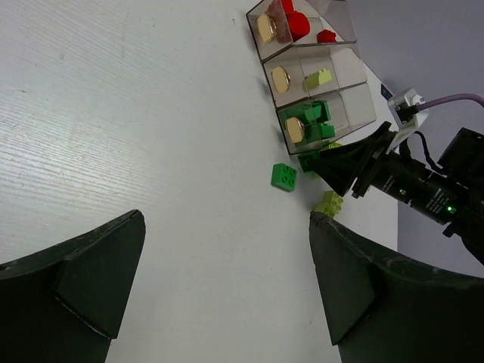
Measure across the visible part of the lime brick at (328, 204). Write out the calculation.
Actual span ≈ 3.8 cm
Opposite edges: (321, 200), (339, 211)
Span in pixels = √((339 − 321)² + (211 − 200)²) = 21 px
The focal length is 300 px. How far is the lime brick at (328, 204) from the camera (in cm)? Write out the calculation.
Depth = focal length × actual span ÷ span in pixels = 300 × 3.8 ÷ 21 = 54.3 cm
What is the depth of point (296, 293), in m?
0.47
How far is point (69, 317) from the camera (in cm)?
8.3
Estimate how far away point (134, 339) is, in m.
0.31
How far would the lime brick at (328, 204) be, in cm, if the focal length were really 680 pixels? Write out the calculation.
Depth = focal length × actual span ÷ span in pixels = 680 × 3.8 ÷ 21 = 123.0 cm
